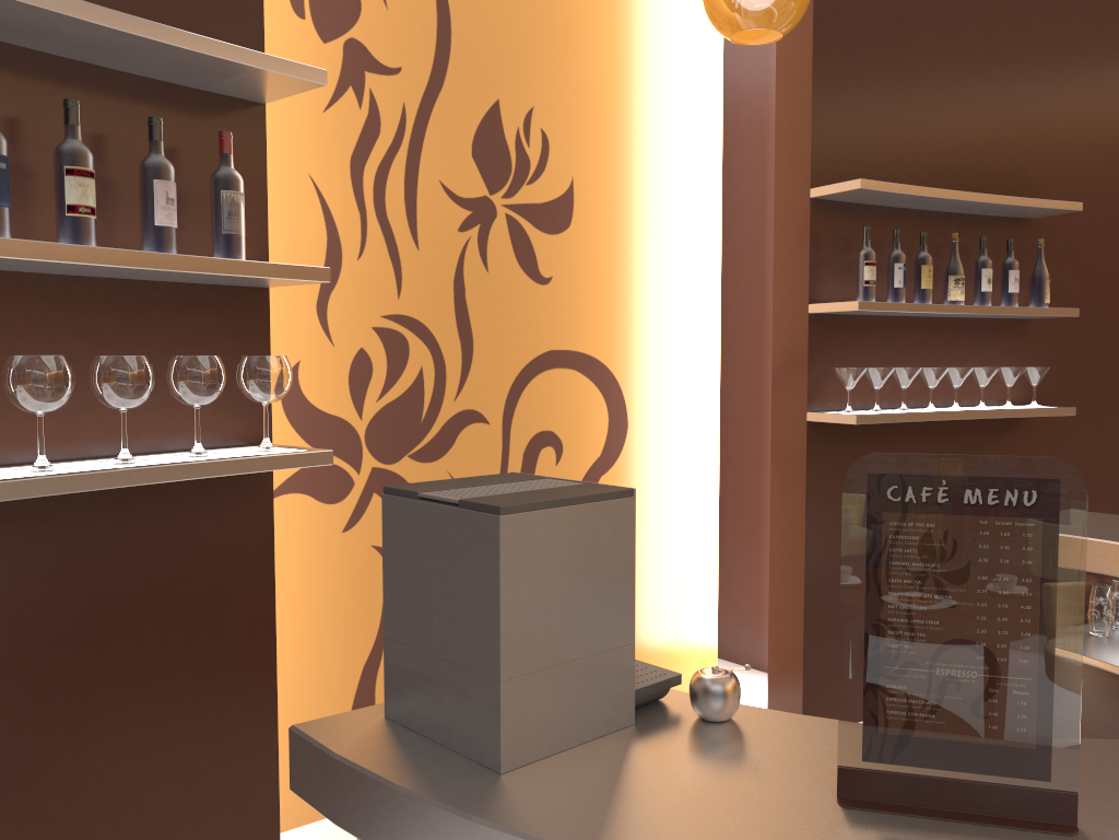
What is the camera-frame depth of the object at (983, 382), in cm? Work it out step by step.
Edge pixels: (983, 366), (983, 407)
Actual size across the view ~ 17.2 cm
Size in the image = 407 - 366 = 41 px
Focal length ~ 970 px
Distance = focal length * actual size / size in the image = 970 * 17.2 / 41 = 406.9 cm
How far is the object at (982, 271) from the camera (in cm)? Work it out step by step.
Edge pixels: (985, 236), (982, 305)
Actual size across the view ~ 29.0 cm
Size in the image = sqrt((985 - 982)**2 + (305 - 236)**2) = 69 px
Distance = focal length * actual size / size in the image = 970 * 29.0 / 69 = 407.7 cm
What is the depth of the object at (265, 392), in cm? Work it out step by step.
Edge pixels: (264, 355), (264, 452)
Actual size across the view ~ 22.5 cm
Size in the image = 452 - 355 = 97 px
Distance = focal length * actual size / size in the image = 970 * 22.5 / 97 = 225.0 cm
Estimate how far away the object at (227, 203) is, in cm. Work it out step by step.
Edge pixels: (225, 130), (228, 258)
Actual size across the view ~ 28.6 cm
Size in the image = sqrt((228 - 225)**2 + (258 - 130)**2) = 128 px
Distance = focal length * actual size / size in the image = 970 * 28.6 / 128 = 216.7 cm
